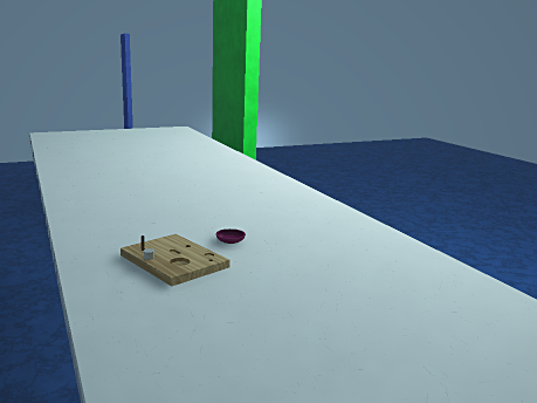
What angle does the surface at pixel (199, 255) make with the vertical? 89°
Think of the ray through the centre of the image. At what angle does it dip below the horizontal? 17°
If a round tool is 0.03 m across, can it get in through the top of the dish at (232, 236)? yep
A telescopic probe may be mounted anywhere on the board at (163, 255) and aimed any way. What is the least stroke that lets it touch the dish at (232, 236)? 0.05 m
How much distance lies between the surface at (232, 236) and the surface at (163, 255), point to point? 0.17 m
